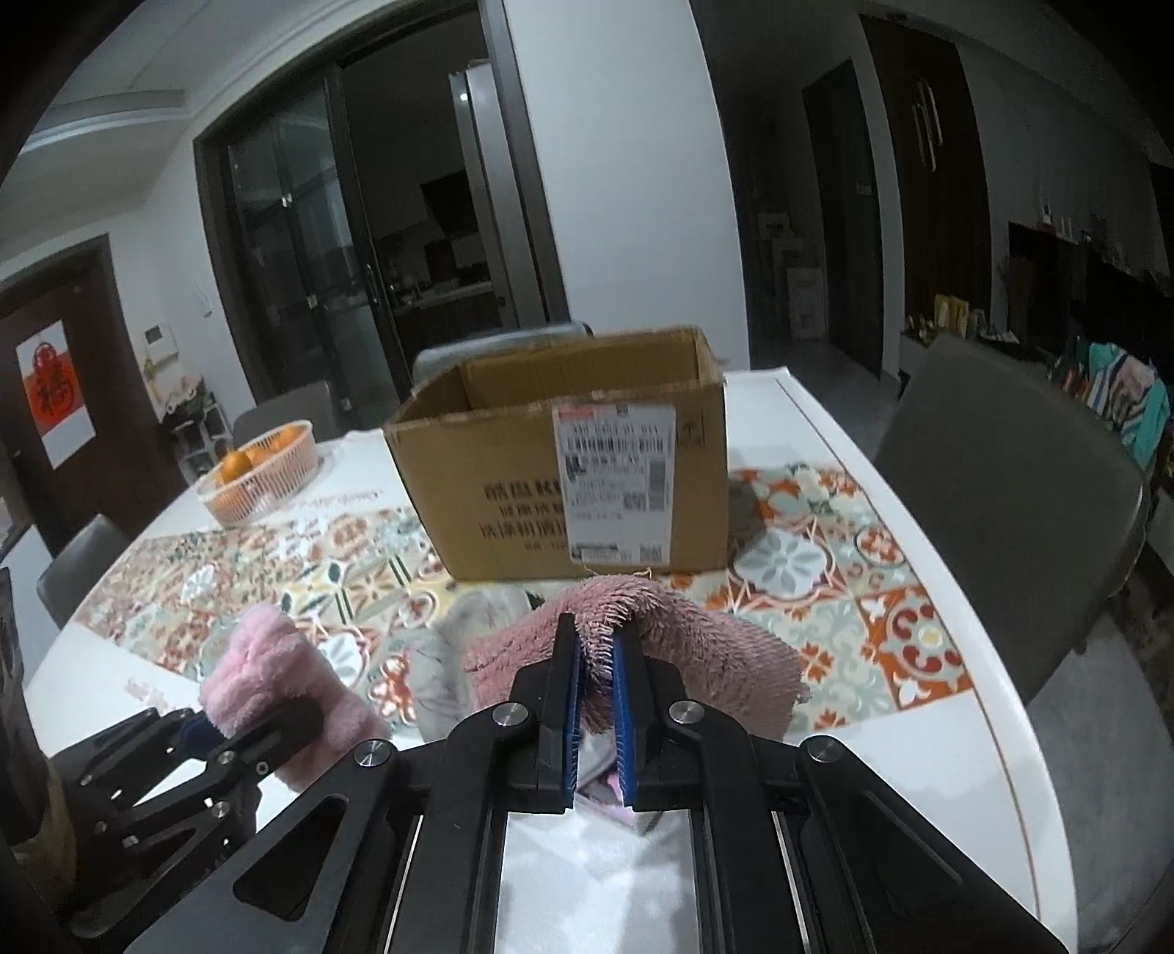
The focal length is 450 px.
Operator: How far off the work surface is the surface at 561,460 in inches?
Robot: 4.4
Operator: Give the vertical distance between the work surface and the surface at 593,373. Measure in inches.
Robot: 4.8
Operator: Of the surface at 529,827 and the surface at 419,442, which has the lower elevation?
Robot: surface at 529,827
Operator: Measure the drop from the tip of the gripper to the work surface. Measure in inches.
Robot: 5.7
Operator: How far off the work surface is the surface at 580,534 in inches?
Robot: 2.0
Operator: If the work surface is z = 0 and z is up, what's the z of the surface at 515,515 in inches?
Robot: 2.8
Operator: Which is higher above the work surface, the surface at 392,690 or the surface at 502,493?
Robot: surface at 502,493
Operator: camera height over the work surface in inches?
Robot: 9.7
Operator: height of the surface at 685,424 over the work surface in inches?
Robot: 5.1
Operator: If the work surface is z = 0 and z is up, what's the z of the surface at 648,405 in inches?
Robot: 5.6
